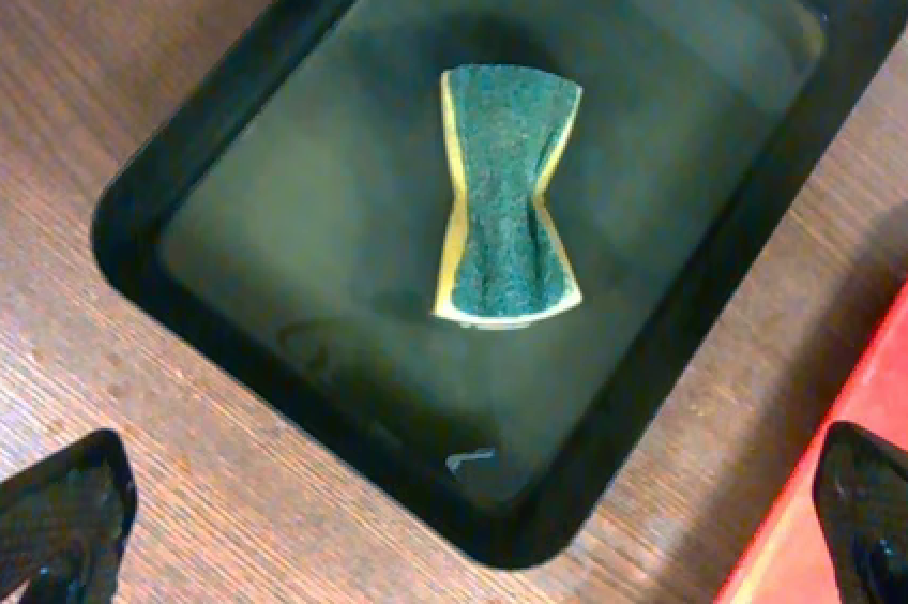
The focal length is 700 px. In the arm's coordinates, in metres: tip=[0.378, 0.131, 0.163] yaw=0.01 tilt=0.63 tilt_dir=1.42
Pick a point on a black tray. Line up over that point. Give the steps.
Black tray: pixel (221, 155)
Going straight down, the gripper lands at: (424, 385)
Gap right in the picture: about -0.079 m
Gap up in the picture: about 0.086 m
Picture right, in the arm's axes = (cos(yaw), sin(yaw)) = (cos(0.01), sin(0.01)) = (1.000, 0.010)
Picture up, in the arm's axes = (-sin(yaw), cos(yaw)) = (-0.010, 1.000)
Move = gap right * picture right + gap up * picture up = -0.079 * (1.000, 0.010) + 0.086 * (-0.010, 1.000) = (-0.080, 0.085) m
Target = tip + move = (0.378, 0.131) + (-0.080, 0.085) = (0.298, 0.216) m
Length of the move = sqrt((-0.080)^2 + 0.085^2) = 0.117 m
Already lined up (within 0.02 m)? 0.117 >= 0.02, so no
